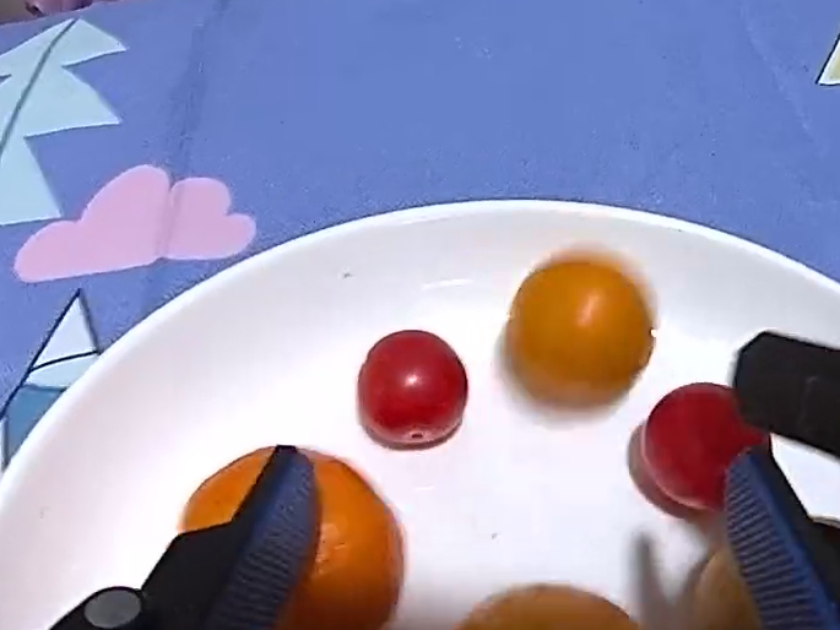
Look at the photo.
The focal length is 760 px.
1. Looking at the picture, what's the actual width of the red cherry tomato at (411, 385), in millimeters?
Approximately 26 mm.
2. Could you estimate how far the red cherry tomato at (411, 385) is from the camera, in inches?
Looks like 6.8 in.
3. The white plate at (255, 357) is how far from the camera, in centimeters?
Its depth is about 17.6 cm.
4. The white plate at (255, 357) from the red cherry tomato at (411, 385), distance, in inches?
Around 1.6 in.
